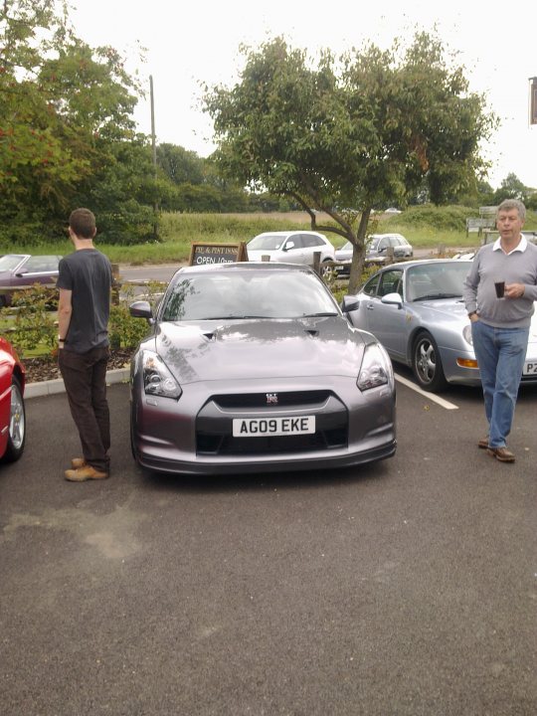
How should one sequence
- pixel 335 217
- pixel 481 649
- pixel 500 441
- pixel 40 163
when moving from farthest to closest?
pixel 335 217, pixel 40 163, pixel 500 441, pixel 481 649

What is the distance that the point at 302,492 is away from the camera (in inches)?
179

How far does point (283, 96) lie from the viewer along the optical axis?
36.4 feet

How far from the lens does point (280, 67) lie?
11.0 metres

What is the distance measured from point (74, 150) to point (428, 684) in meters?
10.9

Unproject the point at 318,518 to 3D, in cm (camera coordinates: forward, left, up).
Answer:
(412, -29, -93)

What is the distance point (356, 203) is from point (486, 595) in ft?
33.3

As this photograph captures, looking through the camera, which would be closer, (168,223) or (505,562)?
(505,562)

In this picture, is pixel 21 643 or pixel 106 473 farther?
pixel 106 473

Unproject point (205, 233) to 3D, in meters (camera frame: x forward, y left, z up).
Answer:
(45.06, 3.98, 7.86)

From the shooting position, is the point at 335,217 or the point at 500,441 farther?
the point at 335,217

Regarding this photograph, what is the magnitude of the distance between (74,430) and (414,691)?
14.5 ft

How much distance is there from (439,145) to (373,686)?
10762mm

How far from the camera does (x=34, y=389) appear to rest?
25.0 feet

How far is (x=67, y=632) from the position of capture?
2932 mm

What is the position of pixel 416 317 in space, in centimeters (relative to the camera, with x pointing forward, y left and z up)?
(762, -157, 43)

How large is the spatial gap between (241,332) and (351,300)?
4.52ft

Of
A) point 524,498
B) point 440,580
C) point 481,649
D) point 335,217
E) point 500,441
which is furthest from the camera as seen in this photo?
point 335,217

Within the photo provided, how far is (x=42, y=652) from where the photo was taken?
2787 millimetres

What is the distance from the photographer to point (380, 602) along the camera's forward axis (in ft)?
10.3

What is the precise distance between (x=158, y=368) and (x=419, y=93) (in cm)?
822

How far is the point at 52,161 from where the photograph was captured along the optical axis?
8859 millimetres

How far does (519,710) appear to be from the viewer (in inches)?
93.7
